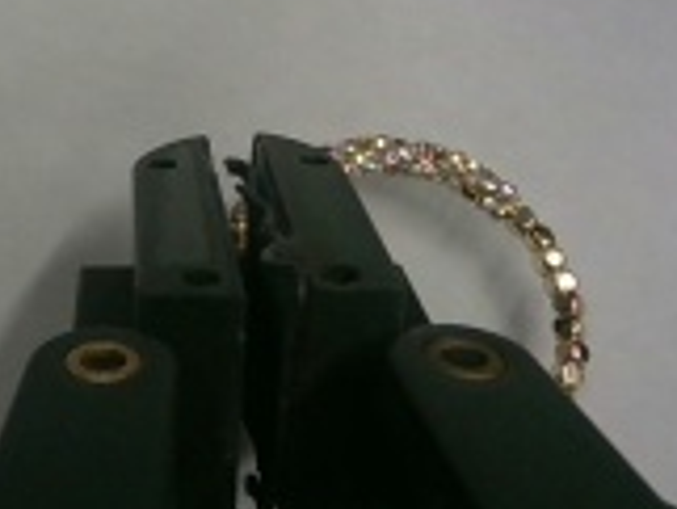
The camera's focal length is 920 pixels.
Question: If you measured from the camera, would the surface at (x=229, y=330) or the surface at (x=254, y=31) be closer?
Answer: the surface at (x=229, y=330)

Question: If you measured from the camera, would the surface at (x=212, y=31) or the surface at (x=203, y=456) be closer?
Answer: the surface at (x=203, y=456)

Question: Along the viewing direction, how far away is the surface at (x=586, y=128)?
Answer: around 0.138 m

